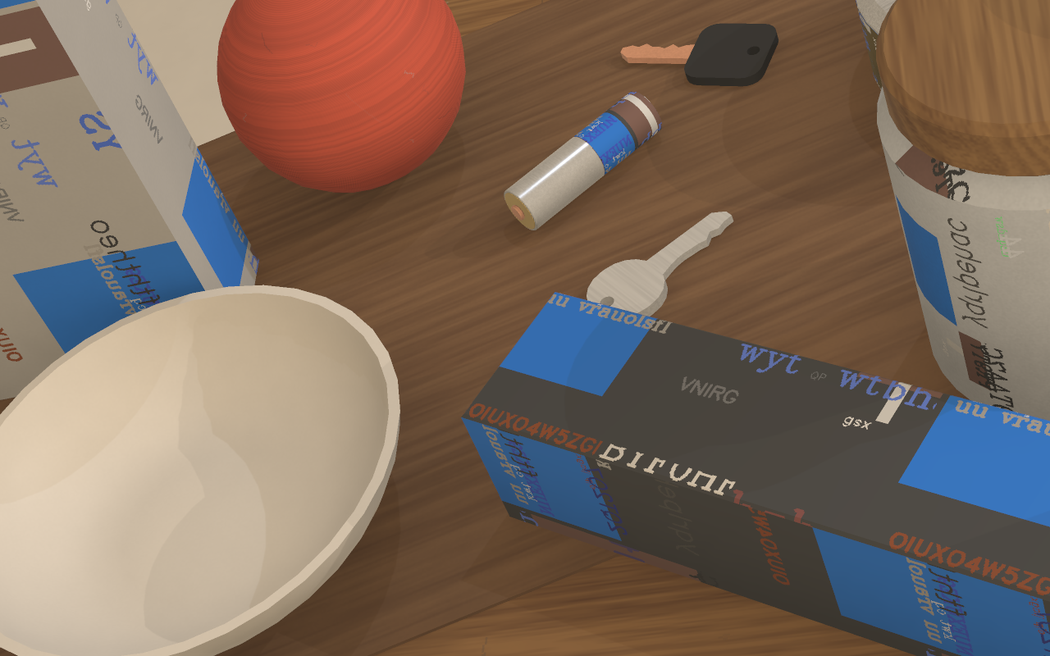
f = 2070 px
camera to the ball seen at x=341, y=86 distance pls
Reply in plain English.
The range from the camera to the ball seen at x=341, y=86 is 58.1 centimetres.
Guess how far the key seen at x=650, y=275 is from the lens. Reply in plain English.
The distance from the camera to the key seen at x=650, y=275 is 56.5 centimetres.
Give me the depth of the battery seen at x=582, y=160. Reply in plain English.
From the lens, the battery seen at x=582, y=160 is about 59.3 centimetres away.
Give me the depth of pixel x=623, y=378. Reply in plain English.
The camera's distance to pixel x=623, y=378 comes out to 48.8 centimetres.
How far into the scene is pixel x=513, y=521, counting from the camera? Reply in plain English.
From where the picture was taken, pixel x=513, y=521 is about 52.3 centimetres away.
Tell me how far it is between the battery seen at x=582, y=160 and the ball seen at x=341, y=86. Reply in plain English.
Taking depth into account, the battery seen at x=582, y=160 and the ball seen at x=341, y=86 are 7.2 centimetres apart.
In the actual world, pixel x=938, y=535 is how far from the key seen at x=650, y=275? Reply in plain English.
distance from pixel x=938, y=535 to the key seen at x=650, y=275 is roughly 15.5 centimetres
